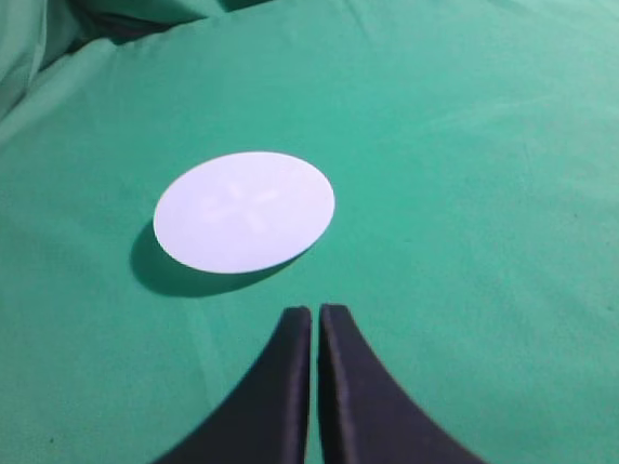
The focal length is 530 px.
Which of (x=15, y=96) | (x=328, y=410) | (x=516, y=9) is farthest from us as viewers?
(x=15, y=96)

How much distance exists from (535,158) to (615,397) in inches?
6.41

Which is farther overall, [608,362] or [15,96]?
[15,96]

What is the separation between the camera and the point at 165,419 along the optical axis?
0.255 meters

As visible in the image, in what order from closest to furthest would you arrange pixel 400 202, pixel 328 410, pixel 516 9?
pixel 328 410, pixel 400 202, pixel 516 9

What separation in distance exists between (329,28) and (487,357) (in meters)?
0.419

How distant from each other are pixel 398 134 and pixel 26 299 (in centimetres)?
27.1

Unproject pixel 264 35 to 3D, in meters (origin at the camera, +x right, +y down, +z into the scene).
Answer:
(-0.050, -0.219, 0.582)

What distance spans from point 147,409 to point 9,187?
28.0 cm

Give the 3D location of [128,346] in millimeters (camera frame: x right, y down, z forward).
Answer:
(-98, 62, 291)

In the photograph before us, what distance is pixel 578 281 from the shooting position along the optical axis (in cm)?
26.2

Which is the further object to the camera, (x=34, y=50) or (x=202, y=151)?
(x=34, y=50)

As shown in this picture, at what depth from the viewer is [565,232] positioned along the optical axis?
28.7cm

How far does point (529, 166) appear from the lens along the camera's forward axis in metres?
0.331

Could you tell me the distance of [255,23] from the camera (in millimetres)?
616

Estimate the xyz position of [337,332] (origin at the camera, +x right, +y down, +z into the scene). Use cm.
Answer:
(0.5, 1.9, 10.3)

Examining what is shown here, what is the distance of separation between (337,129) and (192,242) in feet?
0.495

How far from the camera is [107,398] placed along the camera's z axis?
27.0 cm

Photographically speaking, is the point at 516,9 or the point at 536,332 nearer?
the point at 536,332

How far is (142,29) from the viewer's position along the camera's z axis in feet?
2.178

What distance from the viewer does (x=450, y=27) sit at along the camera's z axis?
0.496 metres

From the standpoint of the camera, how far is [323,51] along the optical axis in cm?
51.9

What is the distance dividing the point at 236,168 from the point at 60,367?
0.168 metres
